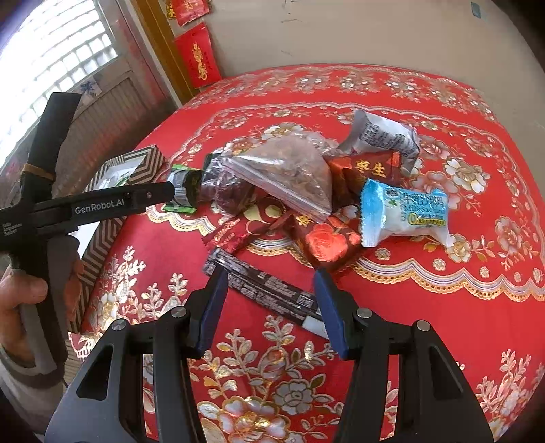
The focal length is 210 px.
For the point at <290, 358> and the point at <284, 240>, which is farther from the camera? The farther one is the point at <284, 240>.
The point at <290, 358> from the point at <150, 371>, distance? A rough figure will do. 127 millimeters
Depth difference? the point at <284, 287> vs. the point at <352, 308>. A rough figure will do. It's 63 millimeters farther away.
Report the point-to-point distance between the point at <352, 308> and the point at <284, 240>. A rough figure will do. About 103 millimeters.
